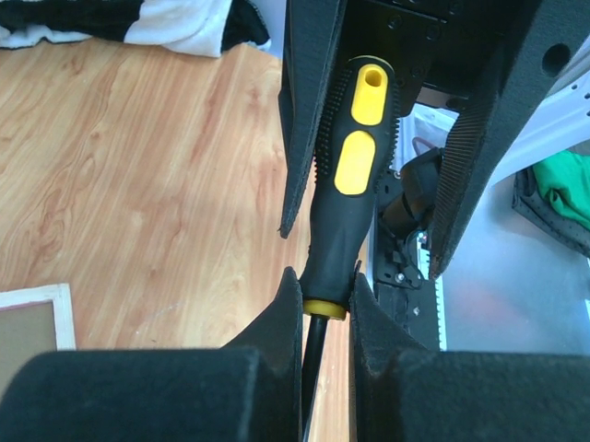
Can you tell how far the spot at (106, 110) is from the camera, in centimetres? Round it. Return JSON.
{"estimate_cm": 51}
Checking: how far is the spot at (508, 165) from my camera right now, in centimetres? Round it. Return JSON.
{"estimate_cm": 43}
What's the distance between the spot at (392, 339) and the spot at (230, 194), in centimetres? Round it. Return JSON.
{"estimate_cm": 46}
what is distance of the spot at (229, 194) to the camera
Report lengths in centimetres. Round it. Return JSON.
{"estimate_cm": 52}
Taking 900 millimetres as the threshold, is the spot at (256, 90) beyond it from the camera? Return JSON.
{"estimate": false}
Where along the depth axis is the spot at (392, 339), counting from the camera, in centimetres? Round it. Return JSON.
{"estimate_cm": 8}
